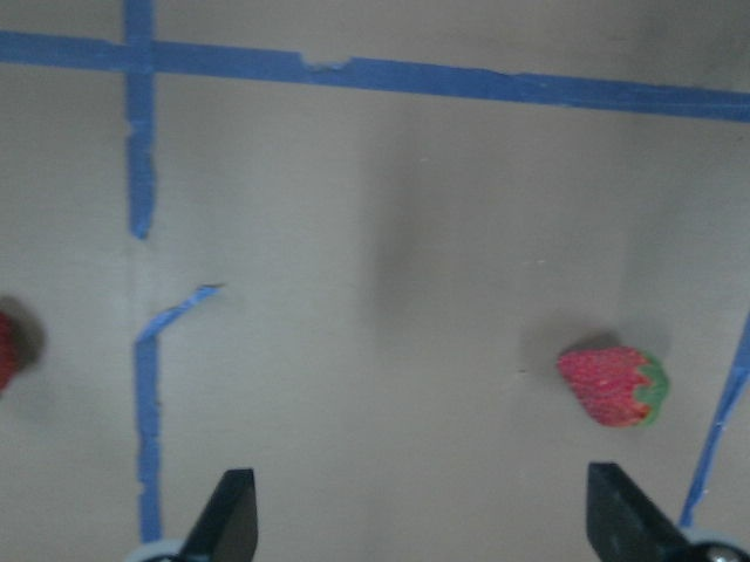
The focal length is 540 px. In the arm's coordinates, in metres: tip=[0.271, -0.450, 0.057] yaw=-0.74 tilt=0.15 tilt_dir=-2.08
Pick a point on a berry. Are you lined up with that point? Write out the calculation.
Berry: at (612, 384)
Spot straight below the gripper: (402, 384)
Error right in the picture ~ 0.075 m
Error up in the picture ~ 0.008 m
Picture right, in the arm's axes = (cos(yaw), sin(yaw)) = (cos(-0.74), sin(-0.74)) = (0.738, -0.674)
Picture up, in the arm's axes = (-sin(yaw), cos(yaw)) = (0.674, 0.738)
Move = error right * picture right + error up * picture up = 0.075 * (0.738, -0.674) + 0.008 * (0.674, 0.738) = (0.061, -0.045) m
New position = tip + move = (0.271, -0.450) + (0.061, -0.045) = (0.332, -0.495) m
Length of the move = sqrt(0.061**2 + (-0.045)**2) = 0.076 m
Lined up (within 0.02 m)? 0.076 >= 0.02, so no
